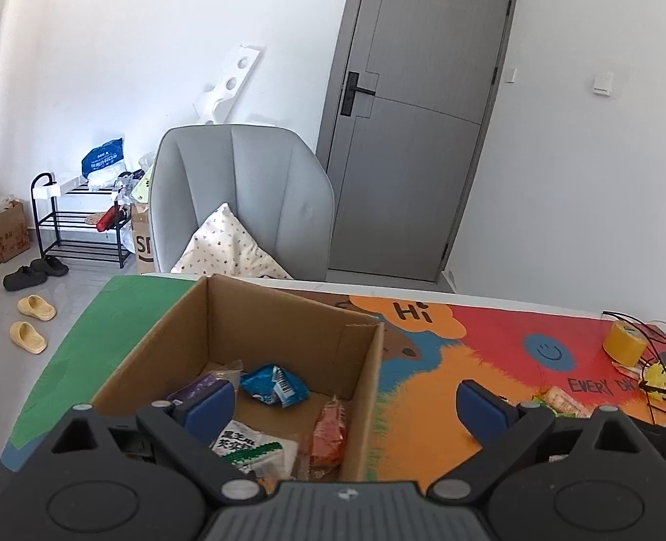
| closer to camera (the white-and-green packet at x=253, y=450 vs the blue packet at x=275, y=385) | The white-and-green packet |
